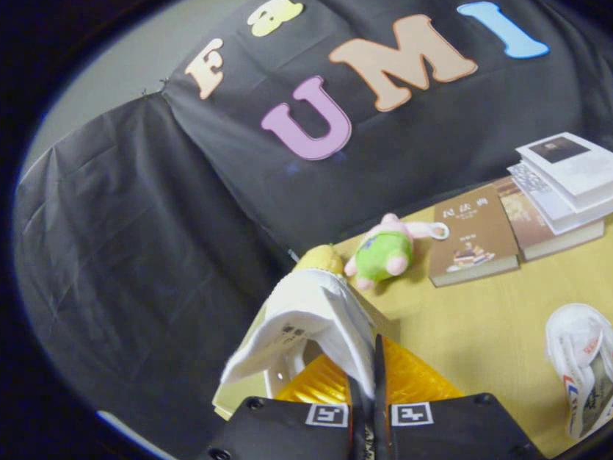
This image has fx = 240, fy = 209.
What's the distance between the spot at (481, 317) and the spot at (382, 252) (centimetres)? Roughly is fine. 23 centimetres.
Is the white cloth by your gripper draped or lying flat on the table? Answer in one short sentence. The white cloth is draped.
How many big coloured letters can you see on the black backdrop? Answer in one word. Five
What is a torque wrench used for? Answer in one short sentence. A torque wrench is used to tighten bolts or nuts to a set torque.
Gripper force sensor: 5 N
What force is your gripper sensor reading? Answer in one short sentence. The gripper force sensor reads 5 N.
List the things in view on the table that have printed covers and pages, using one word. Books
